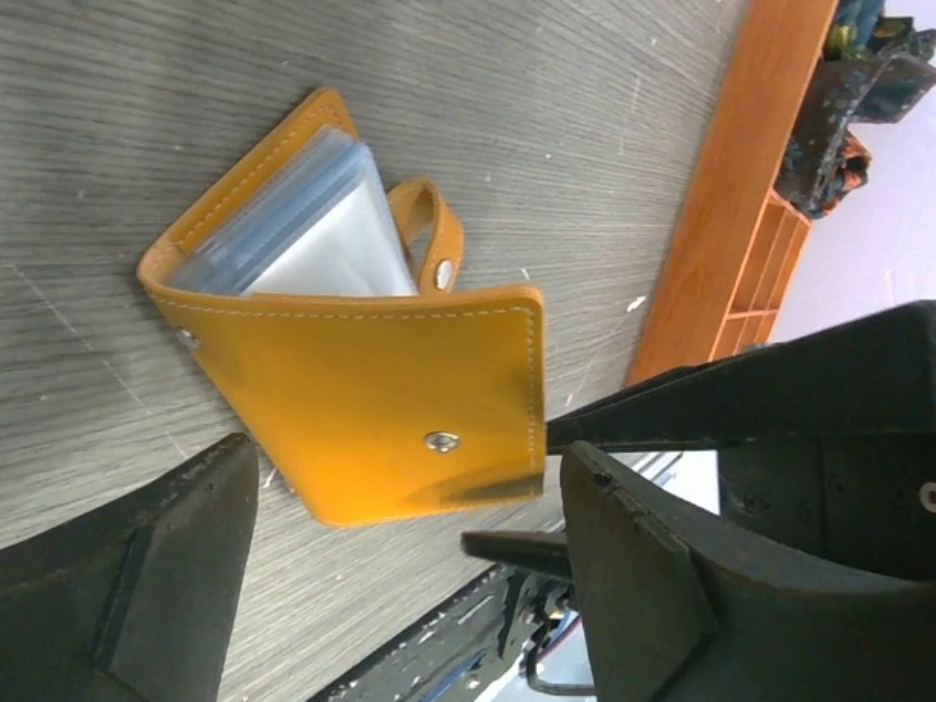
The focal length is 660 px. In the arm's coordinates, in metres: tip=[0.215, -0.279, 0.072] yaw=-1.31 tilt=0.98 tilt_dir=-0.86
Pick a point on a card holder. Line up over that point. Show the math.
Card holder: pixel (383, 389)
Going straight down, the gripper lands at: (402, 448)
Gap right in the picture ≈ -0.006 m
Gap up in the picture ≈ 0.019 m
Picture right, in the arm's axes = (cos(yaw), sin(yaw)) = (cos(-1.31), sin(-1.31)) = (0.258, -0.966)
Picture up, in the arm's axes = (-sin(yaw), cos(yaw)) = (0.966, 0.258)
Move = gap right × picture right + gap up × picture up = -0.006 × (0.258, -0.966) + 0.019 × (0.966, 0.258) = (0.017, 0.011) m
New position = tip + move = (0.215, -0.279) + (0.017, 0.011) = (0.232, -0.268) m
Length of the move = √(0.017² + 0.011²) = 0.02025 m
Lined up before the move (within 0.02 m)? 0.02025 ≥ 0.02, so no
